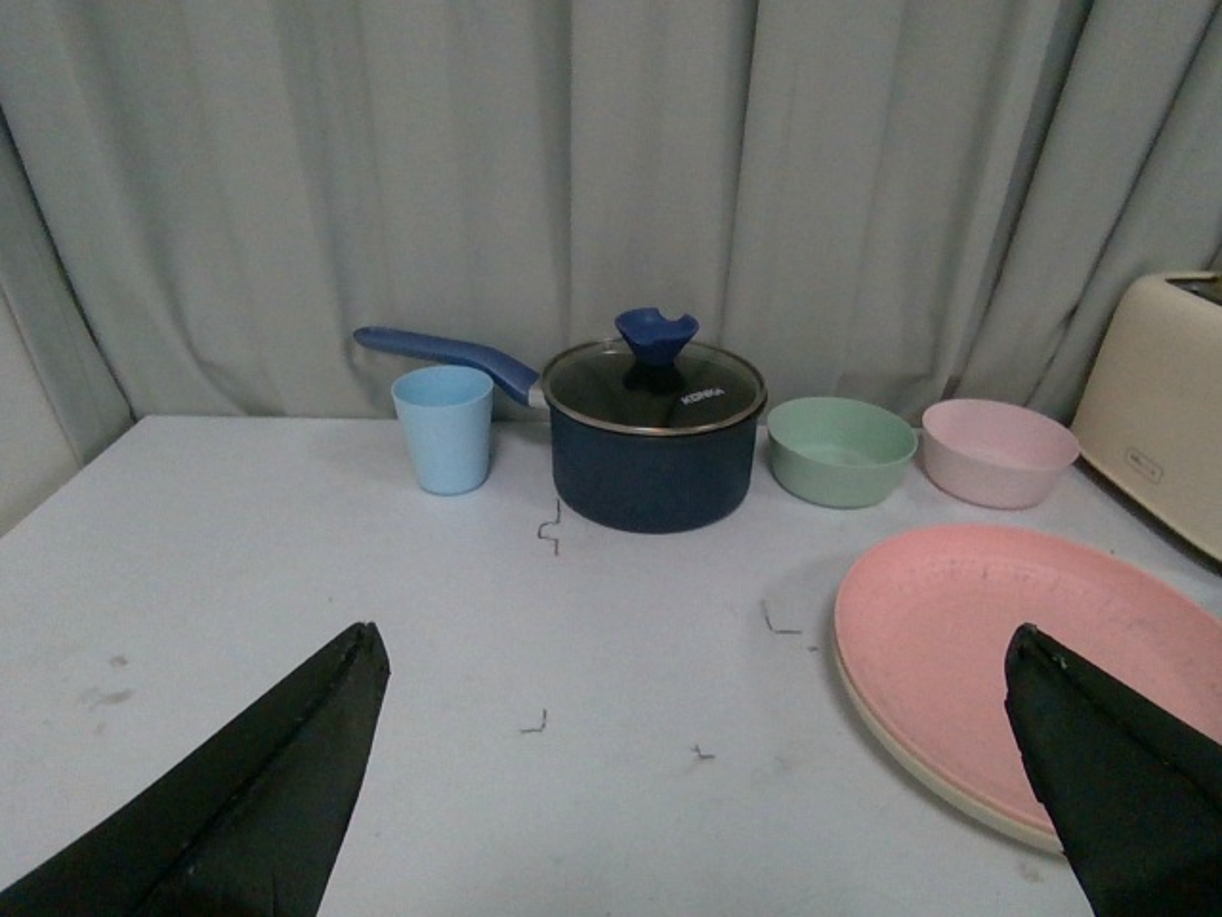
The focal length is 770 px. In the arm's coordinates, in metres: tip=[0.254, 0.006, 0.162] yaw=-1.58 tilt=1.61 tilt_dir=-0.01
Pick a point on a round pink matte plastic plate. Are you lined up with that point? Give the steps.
Round pink matte plastic plate: at (930, 606)
Where the gripper would land if it went straight down: below the picture
Offset right in the picture ≈ 0.202 m
Offset up in the picture ≈ 0.306 m
Picture right, in the arm's axes = (cos(yaw), sin(yaw)) = (cos(-1.58), sin(-1.58)) = (-0.009, -1.000)
Picture up, in the arm's axes = (-sin(yaw), cos(yaw)) = (1.000, -0.009)
Move = offset right · picture right + offset up · picture up = 0.202 · (-0.009, -1.000) + 0.306 · (1.000, -0.009) = (0.304, -0.205) m
New position = tip + move = (0.254, 0.006) + (0.304, -0.205) = (0.558, -0.199) m
Length of the move = √(0.304² + (-0.205)²) = 0.367 m
Lined up (within 0.02 m)? 0.367 ≥ 0.02, so no
